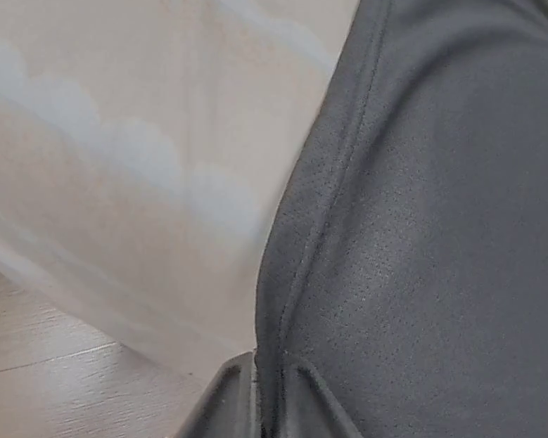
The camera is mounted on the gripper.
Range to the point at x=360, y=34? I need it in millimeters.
The picture puts the point at x=360, y=34 at a depth of 149 mm.

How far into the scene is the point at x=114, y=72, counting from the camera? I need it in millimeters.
Seen from the camera, the point at x=114, y=72 lies at a depth of 104 mm.

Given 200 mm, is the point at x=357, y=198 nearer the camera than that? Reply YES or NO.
YES

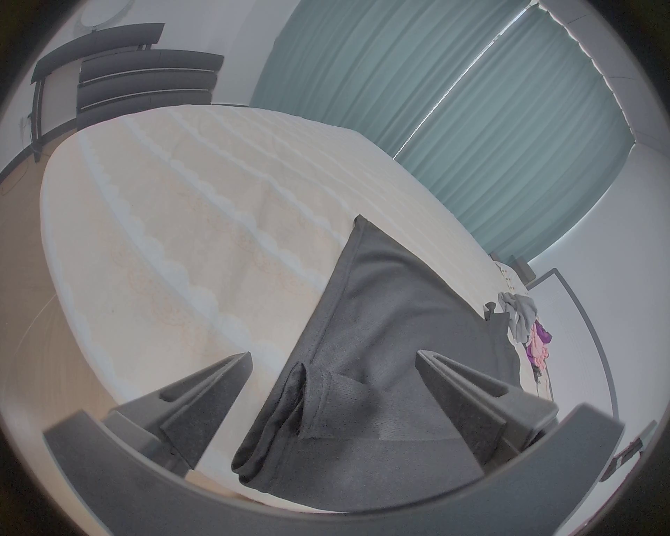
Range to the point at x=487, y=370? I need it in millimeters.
The picture puts the point at x=487, y=370 at a depth of 238 mm.

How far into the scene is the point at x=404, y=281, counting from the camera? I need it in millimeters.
Seen from the camera, the point at x=404, y=281 lies at a depth of 236 mm.

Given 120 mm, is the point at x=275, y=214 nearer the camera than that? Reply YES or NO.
NO

